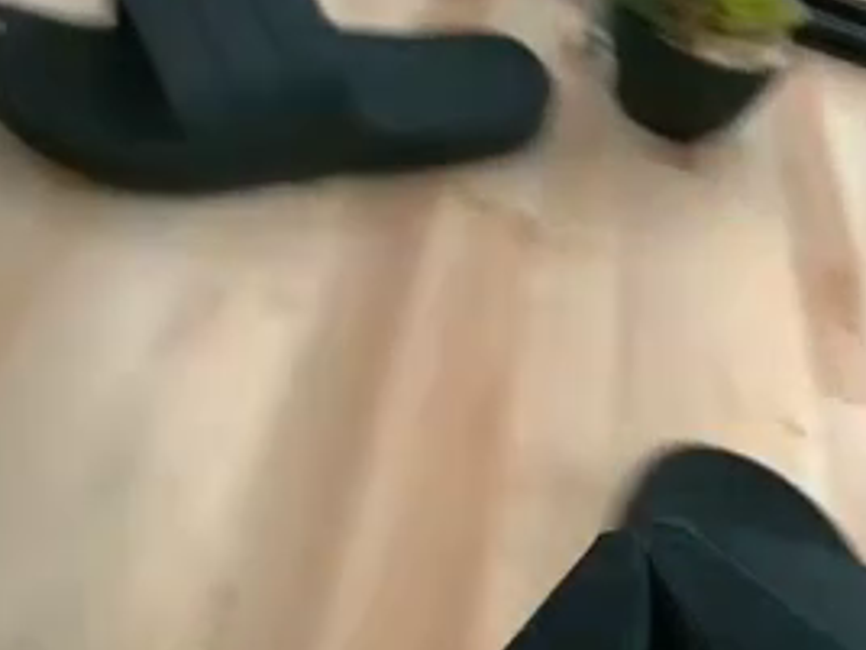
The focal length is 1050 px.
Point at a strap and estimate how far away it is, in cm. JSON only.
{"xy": [231, 27], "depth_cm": 42.6}
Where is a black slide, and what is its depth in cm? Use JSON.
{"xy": [214, 95], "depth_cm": 41.9}
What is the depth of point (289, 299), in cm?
41.6
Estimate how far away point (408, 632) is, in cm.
33.1
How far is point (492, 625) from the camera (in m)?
0.342
